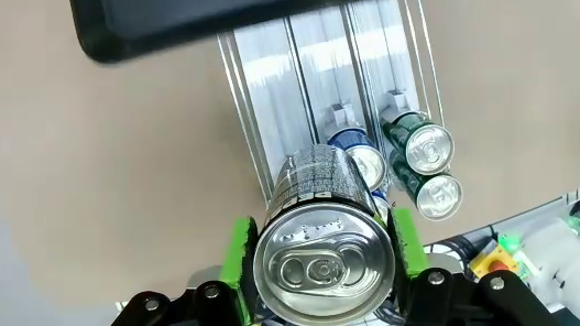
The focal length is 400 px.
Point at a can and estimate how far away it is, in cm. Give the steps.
Pixel: (323, 256)
Endpoints: (255, 267), (377, 214)
Apparent size = √((377 − 255)² + (267 − 214)²) = 133 px
Actual size ≈ 4.4 cm
Depth = focal length × actual size ÷ apparent size = 400 × 4.4 ÷ 133 = 13.2 cm
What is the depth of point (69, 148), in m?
0.53
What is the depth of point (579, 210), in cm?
68.7
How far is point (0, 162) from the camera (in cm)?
53.9
